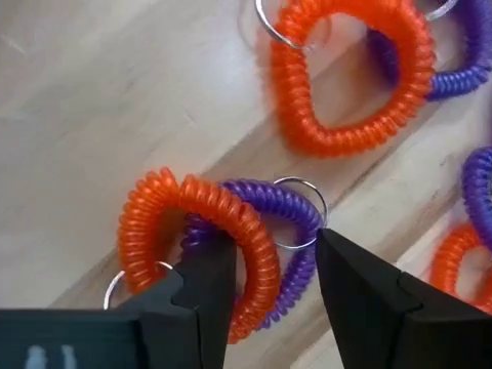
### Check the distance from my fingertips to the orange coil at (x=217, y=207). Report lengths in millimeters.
31

